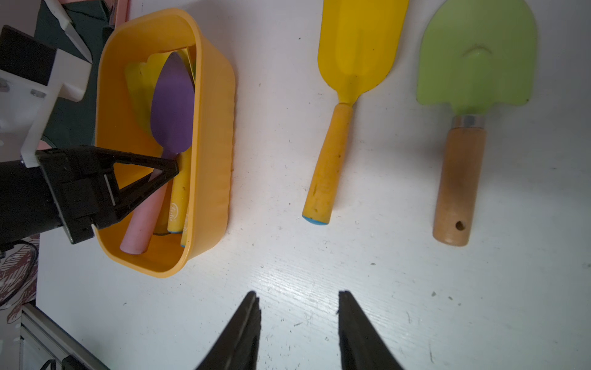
<question>How far do I shift left or right to line up with the purple shovel seen at x=173, y=100?</question>
<answer>left 13.5 cm</answer>
<question>How far should you strafe to line up with the bright green blade seen at x=477, y=63?</question>
<answer>right 13.3 cm</answer>
<question>In the approach direction, what's the distance between the fingertips and the bright green blade seen at x=477, y=63?</question>
<answer>11.3 cm</answer>
<question>What is the depth value of the purple shovel seen at x=173, y=100?</question>
<answer>22.6 cm</answer>
<question>How much lateral travel brings the tool tip in line with the wooden handle seen at x=466, y=139?</question>
<answer>right 11.9 cm</answer>
